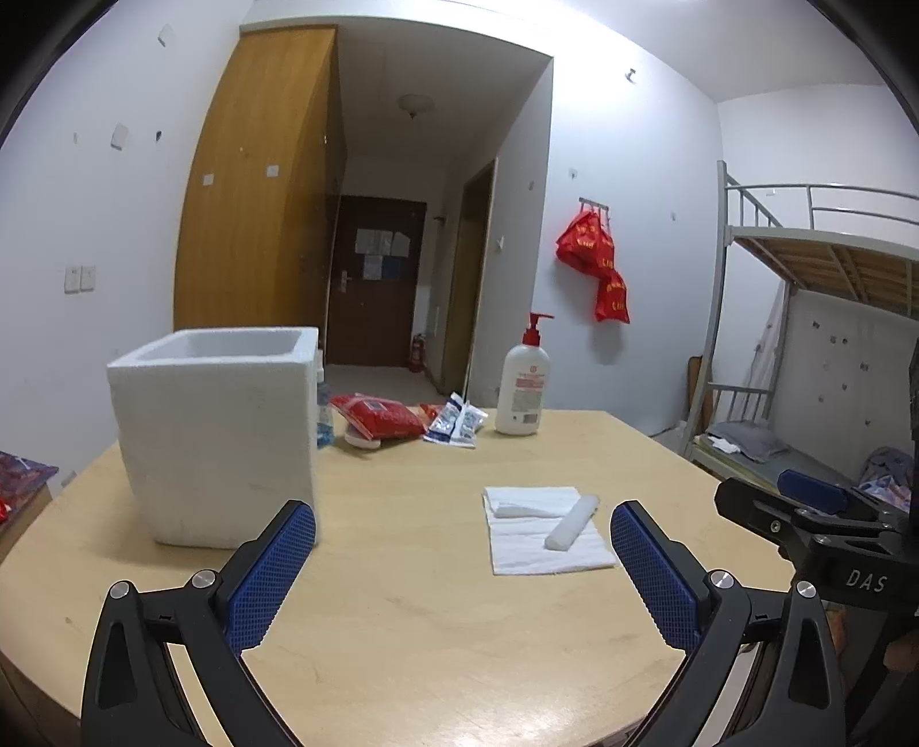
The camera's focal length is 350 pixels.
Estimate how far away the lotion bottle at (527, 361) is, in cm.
56.1
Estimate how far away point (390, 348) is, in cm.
419.8
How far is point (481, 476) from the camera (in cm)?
43.0
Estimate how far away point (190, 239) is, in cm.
123.3
